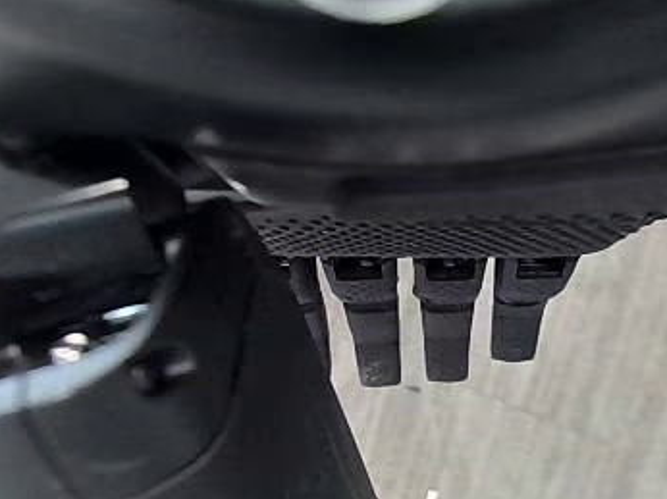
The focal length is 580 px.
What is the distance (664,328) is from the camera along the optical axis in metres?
0.62

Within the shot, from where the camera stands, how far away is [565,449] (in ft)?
2.31

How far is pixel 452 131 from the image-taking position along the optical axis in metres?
0.05

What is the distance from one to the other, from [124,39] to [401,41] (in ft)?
0.07

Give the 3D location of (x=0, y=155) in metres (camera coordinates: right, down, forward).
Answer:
(-0.028, -0.008, 0.058)

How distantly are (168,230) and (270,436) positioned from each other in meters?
0.02

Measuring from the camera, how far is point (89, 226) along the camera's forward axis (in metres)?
0.06

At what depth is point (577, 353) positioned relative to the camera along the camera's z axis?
71.1 centimetres

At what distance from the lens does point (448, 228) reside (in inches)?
3.54

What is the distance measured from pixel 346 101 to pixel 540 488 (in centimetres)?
80.2

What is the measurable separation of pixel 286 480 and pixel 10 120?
0.140 ft

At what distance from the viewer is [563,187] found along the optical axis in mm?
64

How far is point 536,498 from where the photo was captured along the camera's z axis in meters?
0.73

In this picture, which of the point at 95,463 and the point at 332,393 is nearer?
the point at 95,463

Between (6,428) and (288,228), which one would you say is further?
(288,228)

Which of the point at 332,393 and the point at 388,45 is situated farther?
the point at 332,393

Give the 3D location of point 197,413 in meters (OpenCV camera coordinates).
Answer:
(-0.013, 0.015, 0.056)

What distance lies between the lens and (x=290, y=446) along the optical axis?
64mm

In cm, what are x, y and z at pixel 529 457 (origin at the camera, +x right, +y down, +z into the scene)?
(27.0, 28.8, 74.9)
